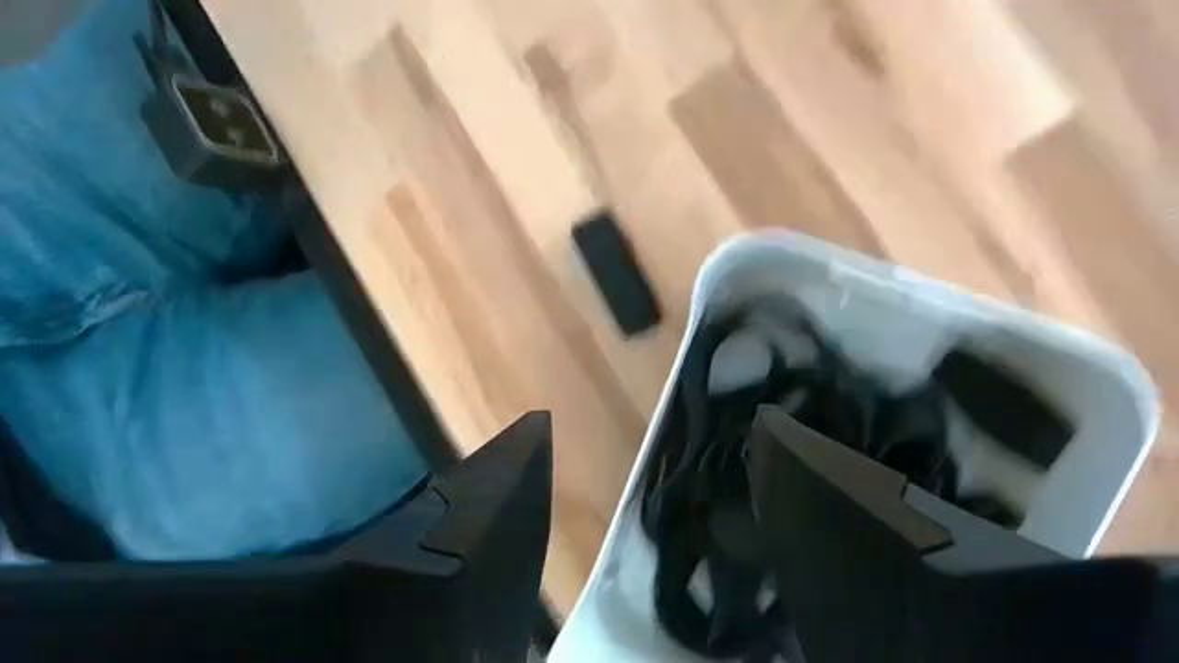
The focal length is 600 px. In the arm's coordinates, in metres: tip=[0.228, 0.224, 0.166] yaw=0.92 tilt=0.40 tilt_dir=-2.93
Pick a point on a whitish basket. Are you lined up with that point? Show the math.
Whitish basket: at (1106, 422)
Where the gripper would land: (733, 342)
Gap right in the image ~ 0.115 m
Gap up in the image ~ -0.016 m
Image right, in the arm's axes = (cos(yaw), sin(yaw)) = (cos(0.92), sin(0.92)) = (0.606, 0.796)
Image up, in the arm's axes = (-sin(yaw), cos(yaw)) = (-0.796, 0.606)
Move = gap right * image right + gap up * image up = 0.115 * (0.606, 0.796) + (-0.016) * (-0.796, 0.606) = (0.082, 0.082) m
New position = tip + move = (0.228, 0.224) + (0.082, 0.082) = (0.310, 0.306) m
Distance to move = sqrt(0.082**2 + 0.082**2) = 0.116 m
Lined up (within 0.02 m)? 0.116 >= 0.02, so no
